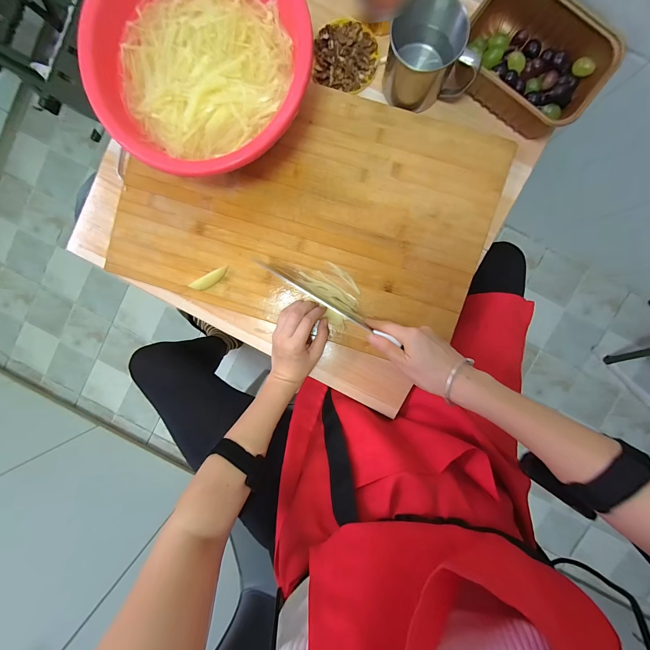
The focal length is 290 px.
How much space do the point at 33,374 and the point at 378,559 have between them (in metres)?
1.54

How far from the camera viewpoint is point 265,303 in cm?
44.3

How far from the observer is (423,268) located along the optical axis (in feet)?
1.41

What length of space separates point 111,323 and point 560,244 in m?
1.58

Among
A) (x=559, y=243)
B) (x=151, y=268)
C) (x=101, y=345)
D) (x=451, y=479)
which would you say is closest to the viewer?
(x=451, y=479)

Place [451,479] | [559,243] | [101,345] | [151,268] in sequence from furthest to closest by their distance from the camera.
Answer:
[101,345] → [559,243] → [151,268] → [451,479]

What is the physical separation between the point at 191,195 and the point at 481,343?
0.52 meters

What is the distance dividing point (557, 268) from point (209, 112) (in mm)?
1072

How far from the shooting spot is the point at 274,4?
35.5cm

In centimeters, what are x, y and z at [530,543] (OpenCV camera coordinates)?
(27.6, 29.4, 38.5)

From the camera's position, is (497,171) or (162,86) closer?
(162,86)

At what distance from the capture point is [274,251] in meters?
0.43

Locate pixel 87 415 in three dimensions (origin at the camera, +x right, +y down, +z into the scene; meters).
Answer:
(-0.934, 0.355, 1.125)

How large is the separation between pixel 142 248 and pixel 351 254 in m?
0.32

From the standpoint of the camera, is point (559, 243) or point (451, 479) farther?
point (559, 243)

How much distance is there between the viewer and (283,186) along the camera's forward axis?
0.43 meters

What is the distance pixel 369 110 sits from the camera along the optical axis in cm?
41.6

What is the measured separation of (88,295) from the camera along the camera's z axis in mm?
1088

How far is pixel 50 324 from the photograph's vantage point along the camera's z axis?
1.19 m

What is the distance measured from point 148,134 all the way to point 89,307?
0.98 m

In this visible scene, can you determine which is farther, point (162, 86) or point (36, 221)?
point (36, 221)

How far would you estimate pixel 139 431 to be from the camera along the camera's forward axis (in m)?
1.12

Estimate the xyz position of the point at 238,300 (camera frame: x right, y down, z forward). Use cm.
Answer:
(-13.3, -3.8, 44.3)
